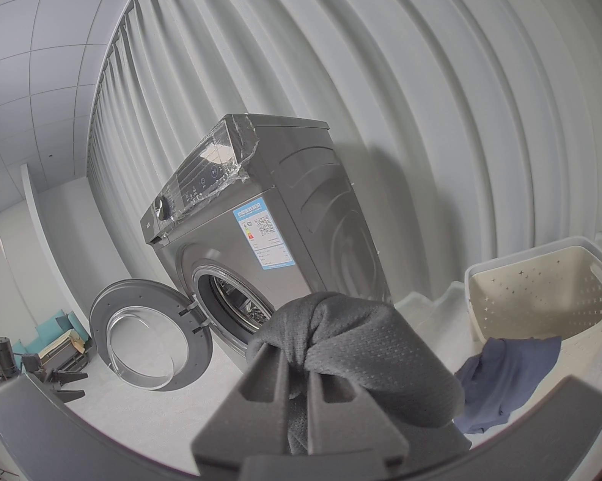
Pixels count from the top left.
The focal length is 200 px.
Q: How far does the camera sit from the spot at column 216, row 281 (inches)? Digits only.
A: 24.4
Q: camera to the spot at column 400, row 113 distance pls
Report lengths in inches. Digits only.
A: 21.7
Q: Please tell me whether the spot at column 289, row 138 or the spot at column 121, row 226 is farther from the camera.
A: spot at column 121, row 226
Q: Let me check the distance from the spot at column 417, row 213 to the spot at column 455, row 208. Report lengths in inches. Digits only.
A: 6.8
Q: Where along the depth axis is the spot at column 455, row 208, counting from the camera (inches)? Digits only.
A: 24.7
